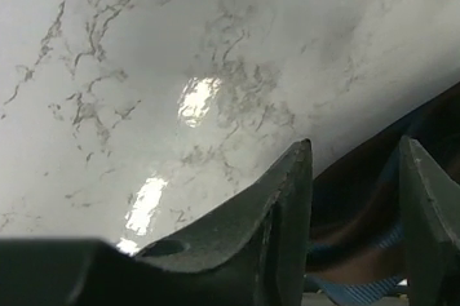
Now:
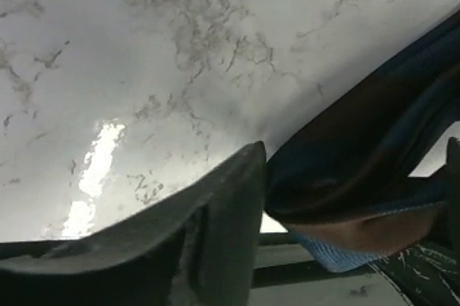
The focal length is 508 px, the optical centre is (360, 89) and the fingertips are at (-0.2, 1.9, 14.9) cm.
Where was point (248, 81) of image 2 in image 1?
[272, 140]
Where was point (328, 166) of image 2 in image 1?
[335, 210]
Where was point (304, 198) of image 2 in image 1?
[320, 238]
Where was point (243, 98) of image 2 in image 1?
[267, 153]
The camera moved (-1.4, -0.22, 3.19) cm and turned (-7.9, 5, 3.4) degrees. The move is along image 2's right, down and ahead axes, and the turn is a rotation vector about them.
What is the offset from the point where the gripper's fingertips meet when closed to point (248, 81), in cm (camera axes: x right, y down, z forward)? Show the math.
In image 1: (272, 140)
Lens distortion: small
With the camera's turn undone = (272, 140) rotated by (7.9, -5, -3.4) degrees = (227, 77)
Shift in x = 227 - 248 = -21 px
Pixels from centre = 227 - 360 = -133 px
Depth = (focal length * move right - pixels from centre * move ahead) / shift = (508 * (-1.4) - (-133) * 3.19) / (-21) = (-711.2 - (-424.27)) / (-21) = -286.93 / (-21) = 13.7 cm
Right of the camera = (x - centre x) * depth / focal length = (248 - 360) * 13.7 / 508 = -3.0 cm
Down from the camera = (y - centre y) * depth / focal length = (81 - 89) * 13.7 / 508 = -0.2 cm
Offset = (right, down, depth) - fingertips = (-3.0, -0.2, 13.7) - (-0.2, 1.9, 14.9) = (-2.8, -2.1, -1.2) cm
Between the fingers? no
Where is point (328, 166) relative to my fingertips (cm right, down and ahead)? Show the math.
In image 1: (335, 210)
Lens distortion: small
With the camera's turn undone = (335, 210) rotated by (7.9, -5, -3.4) degrees = (296, 141)
Shift in x = 296 - 328 = -32 px
Pixels from centre = 296 - 360 = -64 px
Depth = (focal length * move right - pixels from centre * move ahead) / shift = (508 * (-1.4) - (-64) * 3.19) / (-32) = (-711.2 - (-204.16)) / (-32) = -507.04 / (-32) = 15.8 cm
Right of the camera = (x - centre x) * depth / focal length = (328 - 360) * 15.8 / 508 = -1.0 cm
Down from the camera = (y - centre y) * depth / focal length = (166 - 89) * 15.8 / 508 = 2.4 cm
Offset = (right, down, depth) - fingertips = (-1.0, 2.4, 15.8) - (-0.2, 1.9, 14.9) = (-0.8, 0.5, 0.9) cm
Between the fingers? yes
